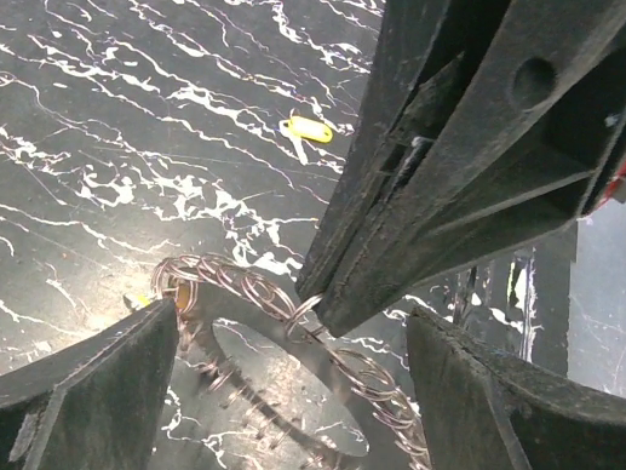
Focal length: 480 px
[request] Which way to the yellow key at (309, 129) from the tool tip, left or right?
[reply] Right
[request] Looking down the gripper's axis, how far ahead of the tips is the yellow key at (309, 129)? Answer in metres. A rough figure will do.
[reply] 0.33 metres
